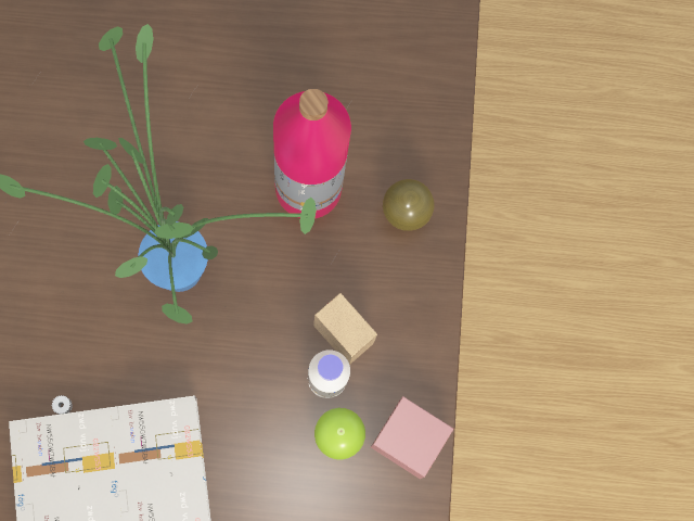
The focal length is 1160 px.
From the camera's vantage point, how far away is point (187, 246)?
1.426 meters

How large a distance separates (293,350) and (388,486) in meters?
0.209

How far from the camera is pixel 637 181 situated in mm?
2400

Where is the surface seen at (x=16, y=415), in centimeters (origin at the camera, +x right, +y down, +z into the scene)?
(-41.1, 19.2, 144.5)

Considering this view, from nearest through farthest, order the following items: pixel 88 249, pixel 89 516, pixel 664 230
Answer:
pixel 89 516, pixel 88 249, pixel 664 230

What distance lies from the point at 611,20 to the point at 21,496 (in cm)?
165.3

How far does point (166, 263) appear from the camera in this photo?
1420 mm

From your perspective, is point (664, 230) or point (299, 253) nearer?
point (299, 253)

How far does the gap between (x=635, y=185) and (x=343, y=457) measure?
121.9 centimetres

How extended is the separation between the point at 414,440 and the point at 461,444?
2.861 ft

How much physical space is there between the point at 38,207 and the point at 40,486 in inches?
14.16

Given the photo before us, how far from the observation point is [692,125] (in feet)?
7.986

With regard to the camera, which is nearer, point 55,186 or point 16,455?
point 16,455

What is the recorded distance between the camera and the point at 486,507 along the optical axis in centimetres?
223.3

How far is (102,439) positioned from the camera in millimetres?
1409

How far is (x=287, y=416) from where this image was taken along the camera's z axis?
1.461m

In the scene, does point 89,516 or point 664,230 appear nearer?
point 89,516

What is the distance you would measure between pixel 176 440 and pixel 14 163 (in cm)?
42.6

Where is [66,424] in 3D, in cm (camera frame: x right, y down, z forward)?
(-34.1, 20.0, 141.1)

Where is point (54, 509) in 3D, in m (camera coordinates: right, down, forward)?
(-0.349, 0.297, 1.387)

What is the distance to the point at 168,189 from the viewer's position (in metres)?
1.521

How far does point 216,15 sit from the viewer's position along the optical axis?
5.183ft

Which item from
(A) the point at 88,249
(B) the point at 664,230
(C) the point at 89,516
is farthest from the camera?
(B) the point at 664,230
